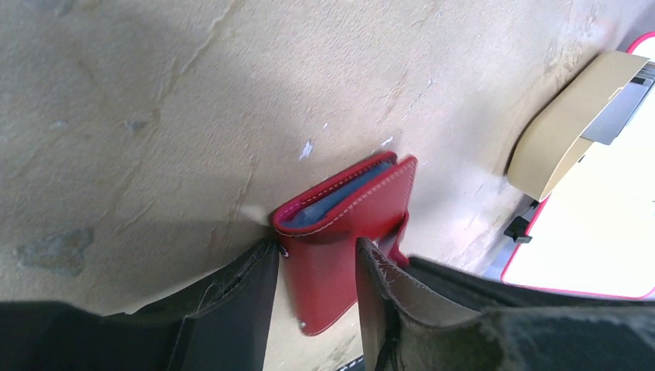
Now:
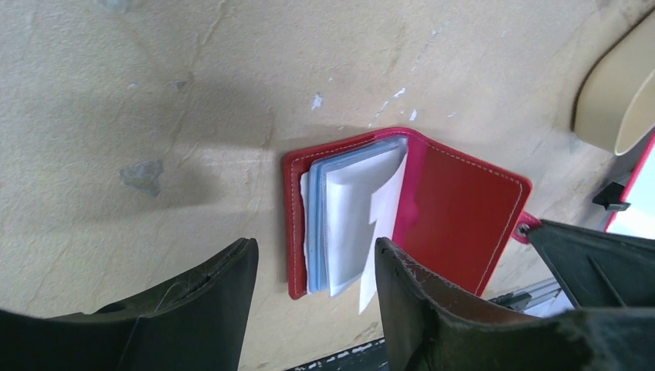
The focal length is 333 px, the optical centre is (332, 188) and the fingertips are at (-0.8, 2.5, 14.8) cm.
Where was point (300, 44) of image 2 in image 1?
[301, 83]
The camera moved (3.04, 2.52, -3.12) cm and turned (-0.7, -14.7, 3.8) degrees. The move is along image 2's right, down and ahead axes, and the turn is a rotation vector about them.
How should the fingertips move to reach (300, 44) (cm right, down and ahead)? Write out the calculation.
Same point in image 1: (301, 83)
Lens distortion: small
With the camera's turn undone = (301, 83) rotated by (0.7, 14.7, -3.8) degrees = (380, 77)
Parallax in x = 380 - 300 = 80 px
Pixels from centre = 380 - 332 = 48 px
Depth = (focal length * move right - pixels from centre * move ahead) / parallax = (333 * 3.04 - 48 * (-3.12)) / 80 = (1012.32 - (-149.76)) / 80 = 1162.08 / 80 = 14.5 cm
Right of the camera = (x - centre x) * depth / focal length = (300 - 332) * 14.5 / 333 = -1.4 cm
Down from the camera = (y - centre y) * depth / focal length = (44 - 188) * 14.5 / 333 = -6.3 cm
Offset = (right, down, depth) - fingertips = (-1.4, -6.3, 14.5) - (-0.8, 2.5, 14.8) = (-0.6, -8.8, -0.3) cm
Between the fingers? no
